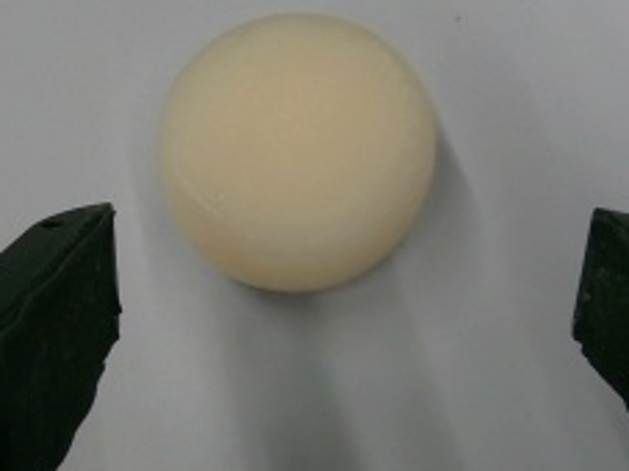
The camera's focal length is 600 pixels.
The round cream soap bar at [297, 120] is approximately 62 mm in width.
